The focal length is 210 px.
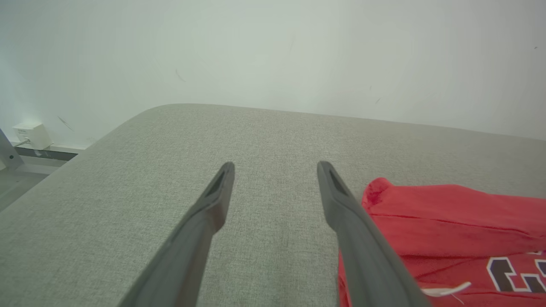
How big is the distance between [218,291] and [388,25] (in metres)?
0.636

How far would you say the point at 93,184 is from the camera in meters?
0.238

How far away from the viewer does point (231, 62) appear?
1.819ft

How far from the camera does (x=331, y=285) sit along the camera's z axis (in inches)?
6.46

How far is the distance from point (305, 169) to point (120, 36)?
61.8 cm

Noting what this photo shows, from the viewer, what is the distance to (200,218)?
0.241 ft

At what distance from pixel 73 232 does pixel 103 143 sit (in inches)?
7.20

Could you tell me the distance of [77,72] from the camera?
57.5 cm

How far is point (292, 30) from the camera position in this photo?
0.508 m

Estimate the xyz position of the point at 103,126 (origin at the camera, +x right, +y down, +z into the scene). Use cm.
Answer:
(-57.2, -11.7, 67.1)

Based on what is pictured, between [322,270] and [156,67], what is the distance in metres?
0.644

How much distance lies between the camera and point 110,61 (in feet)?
1.827

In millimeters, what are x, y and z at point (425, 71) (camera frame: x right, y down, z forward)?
(410, -243, 544)

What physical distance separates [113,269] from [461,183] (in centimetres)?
39.6

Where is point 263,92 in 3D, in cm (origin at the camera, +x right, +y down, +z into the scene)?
(-3.0, -19.9, 59.7)

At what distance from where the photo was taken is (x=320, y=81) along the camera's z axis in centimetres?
57.3

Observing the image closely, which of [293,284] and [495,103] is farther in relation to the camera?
[495,103]

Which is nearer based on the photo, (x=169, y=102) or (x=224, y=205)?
(x=224, y=205)

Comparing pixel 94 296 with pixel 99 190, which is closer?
pixel 94 296

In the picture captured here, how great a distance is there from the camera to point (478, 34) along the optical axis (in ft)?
1.594

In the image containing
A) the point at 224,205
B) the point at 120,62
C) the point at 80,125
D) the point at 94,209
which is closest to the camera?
the point at 224,205

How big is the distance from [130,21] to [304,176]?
0.606 m

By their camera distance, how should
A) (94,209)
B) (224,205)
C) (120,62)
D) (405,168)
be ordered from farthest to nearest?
(120,62) > (405,168) > (94,209) > (224,205)
